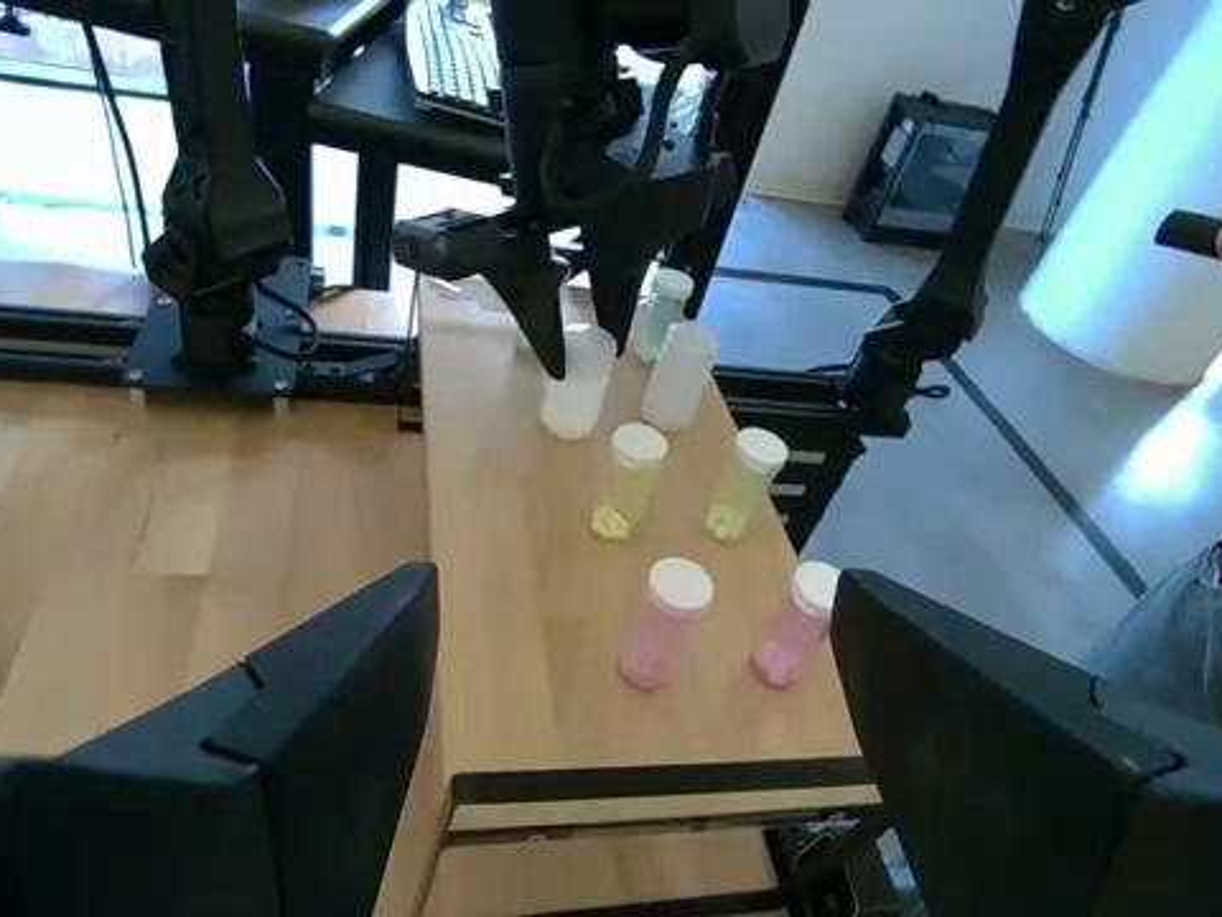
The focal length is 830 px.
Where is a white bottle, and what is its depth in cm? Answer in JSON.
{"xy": [673, 284], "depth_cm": 53.3}
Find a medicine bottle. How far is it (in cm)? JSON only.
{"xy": [640, 449], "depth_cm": 38.9}
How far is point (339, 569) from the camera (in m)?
0.56
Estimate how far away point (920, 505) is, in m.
2.21
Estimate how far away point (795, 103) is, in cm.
342.5
